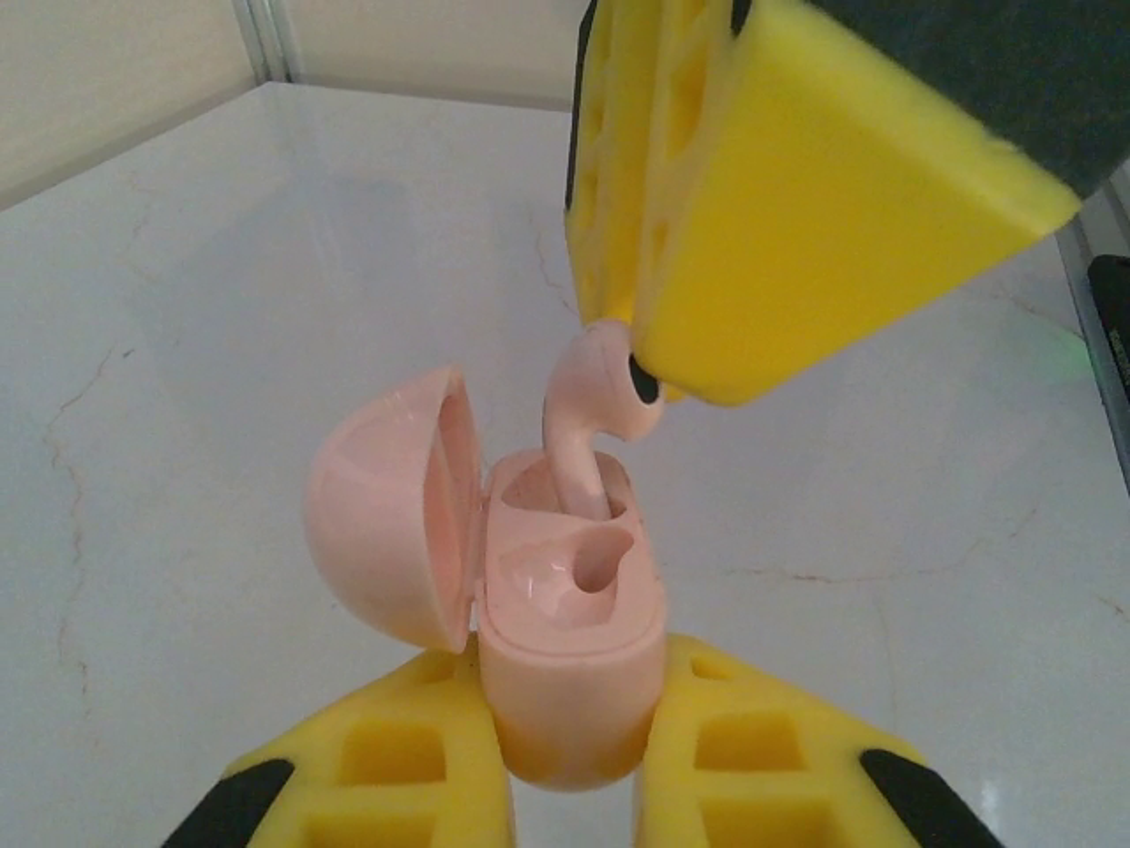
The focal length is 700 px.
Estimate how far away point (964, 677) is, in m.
0.229
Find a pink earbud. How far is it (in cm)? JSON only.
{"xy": [602, 393], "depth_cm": 8.1}
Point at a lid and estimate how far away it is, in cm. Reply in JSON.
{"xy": [394, 495], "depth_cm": 6.6}
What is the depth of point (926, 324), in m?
0.374
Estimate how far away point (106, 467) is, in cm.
30.9
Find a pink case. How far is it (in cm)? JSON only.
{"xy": [406, 530], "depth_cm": 6.4}
